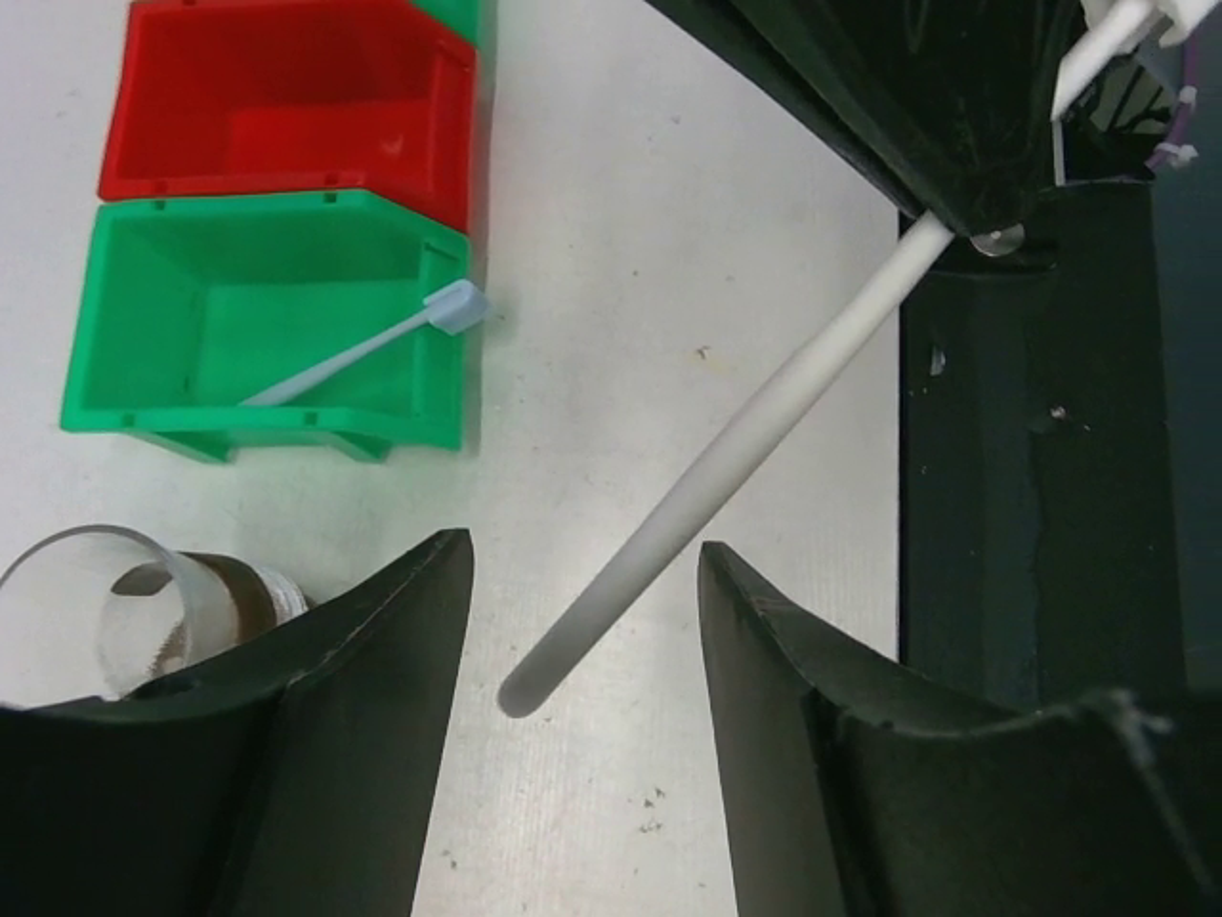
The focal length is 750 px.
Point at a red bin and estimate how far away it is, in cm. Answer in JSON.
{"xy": [249, 96], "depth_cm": 45.5}
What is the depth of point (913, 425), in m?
0.40
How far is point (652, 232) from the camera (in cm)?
43.5
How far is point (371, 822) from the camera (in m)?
0.09
